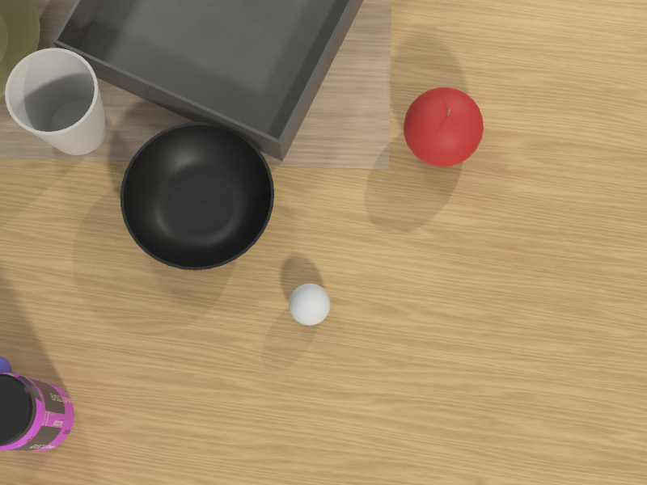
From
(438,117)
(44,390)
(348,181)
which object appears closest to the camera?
(44,390)

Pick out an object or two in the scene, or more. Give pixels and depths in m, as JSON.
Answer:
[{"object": "cup", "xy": [57, 100], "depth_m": 0.957}]

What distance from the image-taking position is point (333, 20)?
3.251 ft

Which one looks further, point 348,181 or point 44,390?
point 348,181

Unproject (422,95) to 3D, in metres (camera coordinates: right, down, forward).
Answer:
(0.095, -0.141, 0.917)

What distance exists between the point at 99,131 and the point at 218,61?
0.470 ft

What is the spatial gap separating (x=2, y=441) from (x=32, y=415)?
3.1 cm

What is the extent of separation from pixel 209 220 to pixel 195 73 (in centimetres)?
15.7

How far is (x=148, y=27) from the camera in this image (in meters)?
0.989

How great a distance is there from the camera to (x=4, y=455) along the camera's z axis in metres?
0.895

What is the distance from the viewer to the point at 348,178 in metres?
0.956

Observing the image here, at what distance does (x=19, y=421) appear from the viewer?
30.44 inches

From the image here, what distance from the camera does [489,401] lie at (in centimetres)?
90.6

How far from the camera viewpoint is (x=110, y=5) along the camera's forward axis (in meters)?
0.995

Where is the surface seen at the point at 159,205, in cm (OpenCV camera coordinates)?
(-16.2, -3.6, 94.3)

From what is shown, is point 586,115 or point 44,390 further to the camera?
point 586,115

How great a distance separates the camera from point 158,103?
96.4cm

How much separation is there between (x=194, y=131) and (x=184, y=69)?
0.085 m
